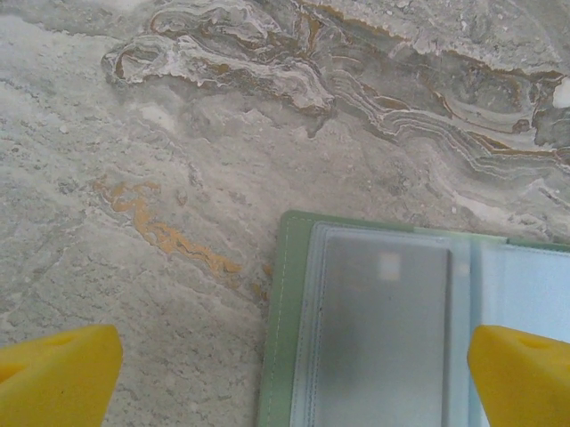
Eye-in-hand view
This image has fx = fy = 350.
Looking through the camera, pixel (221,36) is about 16 cm away.
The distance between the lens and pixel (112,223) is 14 cm.
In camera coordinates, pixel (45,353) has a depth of 7 cm.
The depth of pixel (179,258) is 14 cm.
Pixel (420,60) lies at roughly 17 cm from the camera.
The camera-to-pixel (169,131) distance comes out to 15 cm.
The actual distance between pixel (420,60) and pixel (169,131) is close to 12 cm.
